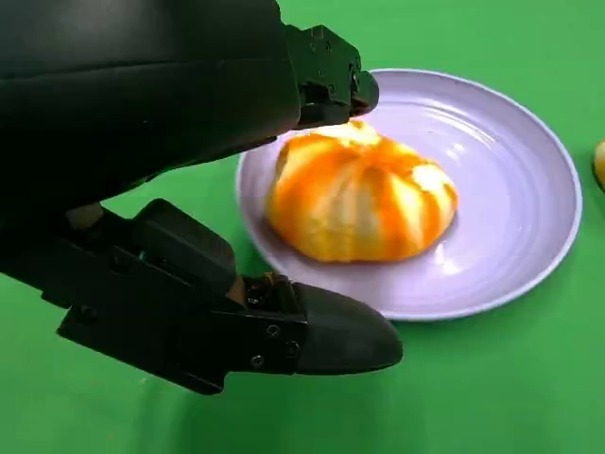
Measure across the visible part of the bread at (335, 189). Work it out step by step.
Actual size ~ 9.9 cm
Opposite edges: (278, 156), (431, 244)
Size in pixels = sqrt((431 - 278)**2 + (244 - 156)**2) = 177 px
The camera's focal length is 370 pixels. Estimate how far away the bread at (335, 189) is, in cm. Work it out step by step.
Depth = focal length * actual size / size in pixels = 370 * 9.9 / 177 = 20.7 cm
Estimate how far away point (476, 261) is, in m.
0.206
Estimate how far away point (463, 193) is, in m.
0.235
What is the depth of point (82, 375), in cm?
19.1
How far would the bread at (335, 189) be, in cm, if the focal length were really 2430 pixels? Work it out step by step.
Depth = focal length * actual size / size in pixels = 2430 * 9.9 / 177 = 135.9 cm
